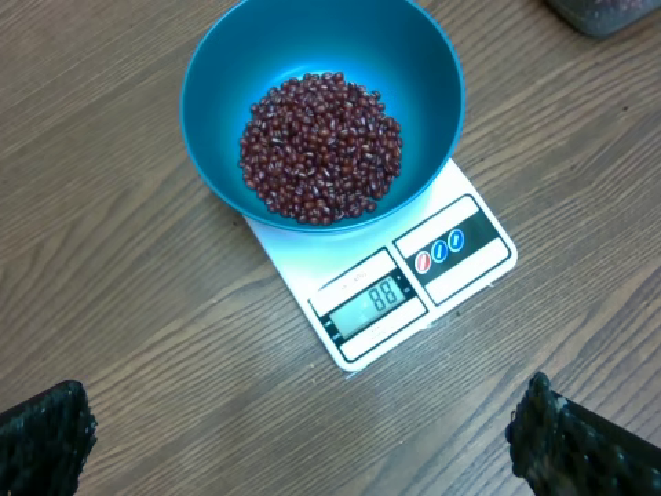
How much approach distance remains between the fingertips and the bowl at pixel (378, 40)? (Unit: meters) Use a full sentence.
Along the tool axis, the bowl at pixel (378, 40) sits beyond the tool tip by 0.271 m.
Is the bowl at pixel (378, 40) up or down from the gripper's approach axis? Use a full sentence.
In the tool frame, the vertical direction toward the bowl at pixel (378, 40) is up.
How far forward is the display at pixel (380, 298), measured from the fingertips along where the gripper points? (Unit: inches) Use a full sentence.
Counting only the direction the gripper points, the display at pixel (380, 298) is ahead of the jaw tips by 7.8 in.
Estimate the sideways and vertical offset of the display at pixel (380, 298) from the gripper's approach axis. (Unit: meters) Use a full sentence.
Aligning the claw with the display at pixel (380, 298) in the gripper's frame takes 0.050 m right and 0.098 m down.
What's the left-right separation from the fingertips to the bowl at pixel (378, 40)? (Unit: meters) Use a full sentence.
Taken left-right from the claw, the bowl at pixel (378, 40) is located 0.047 m right.
